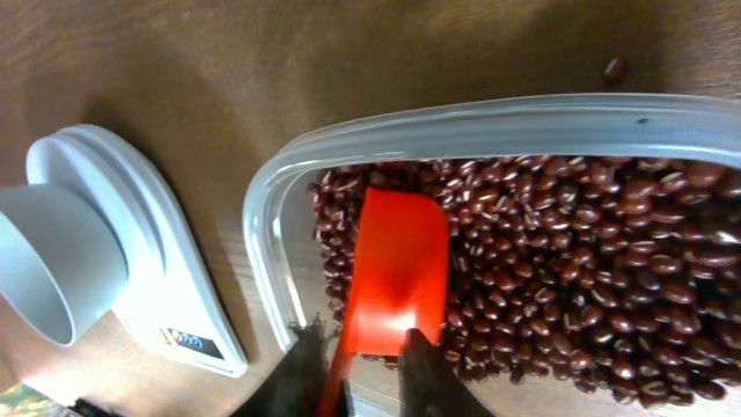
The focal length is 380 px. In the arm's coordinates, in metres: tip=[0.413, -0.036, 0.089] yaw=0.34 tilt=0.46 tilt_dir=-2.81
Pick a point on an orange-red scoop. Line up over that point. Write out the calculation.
Orange-red scoop: pixel (400, 277)
Spot straight below the gripper: (393, 306)
Error right in the image ~ -0.001 m
Error up in the image ~ 0.006 m
Image right, in the arm's axes = (cos(yaw), sin(yaw)) = (cos(0.34), sin(0.34)) = (0.943, 0.333)
Image up, in the arm's axes = (-sin(yaw), cos(yaw)) = (-0.333, 0.943)
Move = error right * image right + error up * image up = -0.001 * (0.943, 0.333) + 0.006 * (-0.333, 0.943) = (-0.003, 0.005) m
Target = tip + move = (0.413, -0.036) + (-0.003, 0.005) = (0.410, -0.031) m
Distance to move = sqrt((-0.003)**2 + 0.005**2) = 0.006 m
Lined up already (within 0.02 m)? 0.006 < 0.02, so yes
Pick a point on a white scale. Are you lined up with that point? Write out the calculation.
White scale: pixel (83, 160)
Spot straight below the gripper: (393, 306)
Error right in the image ~ -0.241 m
Error up in the image ~ -0.004 m
Image right, in the arm's axes = (cos(yaw), sin(yaw)) = (cos(0.34), sin(0.34)) = (0.943, 0.333)
Image up, in the arm's axes = (-sin(yaw), cos(yaw)) = (-0.333, 0.943)
Move = error right * image right + error up * image up = -0.241 * (0.943, 0.333) + (-0.004) * (-0.333, 0.943) = (-0.226, -0.084) m
Target = tip + move = (0.413, -0.036) + (-0.226, -0.084) = (0.187, -0.120) m
Distance to move = sqrt((-0.226)**2 + (-0.084)**2) = 0.241 m
Lined up (within 0.02 m)? 0.241 >= 0.02, so no
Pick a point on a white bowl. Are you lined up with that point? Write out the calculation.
White bowl: pixel (63, 265)
Spot straight below the gripper: (393, 306)
Error right in the image ~ -0.218 m
Error up in the image ~ -0.055 m (measured in the arm's xy plane; from this camera angle, the point appears above the landing spot)
Image right, in the arm's axes = (cos(yaw), sin(yaw)) = (cos(0.34), sin(0.34)) = (0.943, 0.333)
Image up, in the arm's axes = (-sin(yaw), cos(yaw)) = (-0.333, 0.943)
Move = error right * image right + error up * image up = -0.218 * (0.943, 0.333) + (-0.055) * (-0.333, 0.943) = (-0.187, -0.124) m
Target = tip + move = (0.413, -0.036) + (-0.187, -0.124) = (0.226, -0.160) m
Distance to move = sqrt((-0.187)**2 + (-0.124)**2) = 0.224 m
Lined up (within 0.02 m)? 0.224 >= 0.02, so no
